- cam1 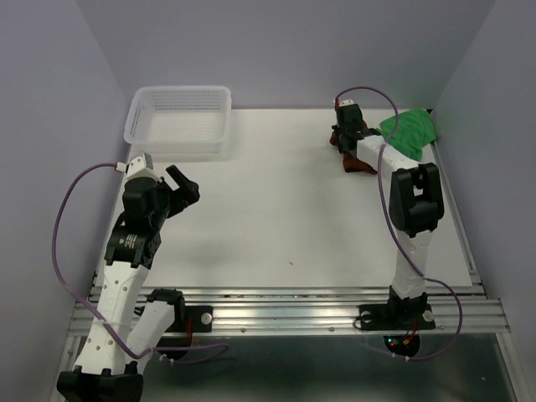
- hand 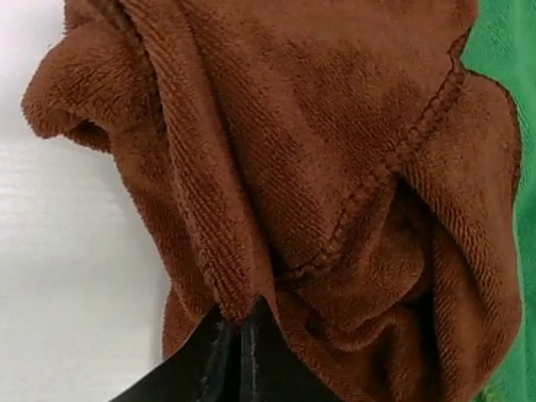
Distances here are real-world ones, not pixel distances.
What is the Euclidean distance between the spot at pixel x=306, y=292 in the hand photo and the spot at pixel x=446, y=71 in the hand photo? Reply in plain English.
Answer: A string stretched from the spot at pixel x=306, y=292 in the hand photo to the spot at pixel x=446, y=71 in the hand photo would measure 83 millimeters.
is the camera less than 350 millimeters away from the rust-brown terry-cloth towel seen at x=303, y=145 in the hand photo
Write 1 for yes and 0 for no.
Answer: 1
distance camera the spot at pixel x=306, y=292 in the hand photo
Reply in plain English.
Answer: Relative to the camera, the spot at pixel x=306, y=292 in the hand photo sits at a depth of 180 millimeters.
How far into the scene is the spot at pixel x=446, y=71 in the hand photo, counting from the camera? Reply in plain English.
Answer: The range from the camera to the spot at pixel x=446, y=71 in the hand photo is 186 millimeters.
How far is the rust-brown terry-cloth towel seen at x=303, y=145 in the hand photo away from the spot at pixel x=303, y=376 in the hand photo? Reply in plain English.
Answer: A straight line from the rust-brown terry-cloth towel seen at x=303, y=145 in the hand photo to the spot at pixel x=303, y=376 in the hand photo would be 78 millimeters long.
